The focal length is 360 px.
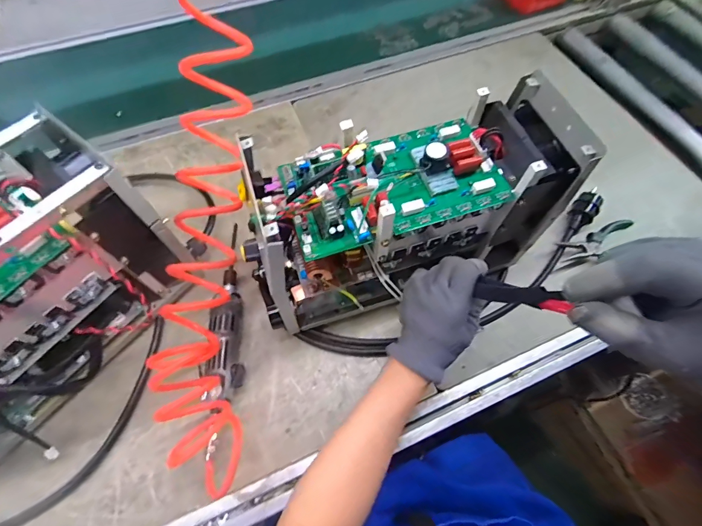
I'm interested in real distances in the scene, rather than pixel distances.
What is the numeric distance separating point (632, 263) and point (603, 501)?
41.78 inches

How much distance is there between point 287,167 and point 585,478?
111.1 cm

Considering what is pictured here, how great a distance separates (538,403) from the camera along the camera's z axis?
94.9cm

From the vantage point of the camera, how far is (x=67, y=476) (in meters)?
0.43

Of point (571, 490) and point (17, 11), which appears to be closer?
point (17, 11)

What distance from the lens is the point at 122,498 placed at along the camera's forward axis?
16.79 inches

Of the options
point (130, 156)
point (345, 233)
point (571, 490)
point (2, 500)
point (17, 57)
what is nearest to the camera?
point (345, 233)

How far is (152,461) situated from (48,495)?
0.385 ft

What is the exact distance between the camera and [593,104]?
0.73 metres

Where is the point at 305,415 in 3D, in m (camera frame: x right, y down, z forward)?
(-0.059, 0.195, 0.466)

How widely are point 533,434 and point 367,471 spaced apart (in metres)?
1.00

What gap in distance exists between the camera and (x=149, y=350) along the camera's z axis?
0.50 metres

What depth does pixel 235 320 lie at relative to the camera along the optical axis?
0.49m

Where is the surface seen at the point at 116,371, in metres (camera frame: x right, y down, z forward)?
(-0.316, 0.146, 0.493)

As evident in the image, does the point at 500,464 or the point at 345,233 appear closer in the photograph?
the point at 345,233

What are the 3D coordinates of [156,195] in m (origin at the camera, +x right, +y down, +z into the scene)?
(-0.339, -0.118, 0.634)

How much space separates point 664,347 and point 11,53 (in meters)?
1.19

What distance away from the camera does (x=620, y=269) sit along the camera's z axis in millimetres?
210

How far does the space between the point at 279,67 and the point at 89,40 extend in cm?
41.7

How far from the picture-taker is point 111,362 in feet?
1.63

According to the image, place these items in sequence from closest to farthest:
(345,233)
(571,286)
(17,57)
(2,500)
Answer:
1. (571,286)
2. (345,233)
3. (2,500)
4. (17,57)

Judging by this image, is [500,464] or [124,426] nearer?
[124,426]

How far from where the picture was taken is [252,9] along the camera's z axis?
2.662 ft
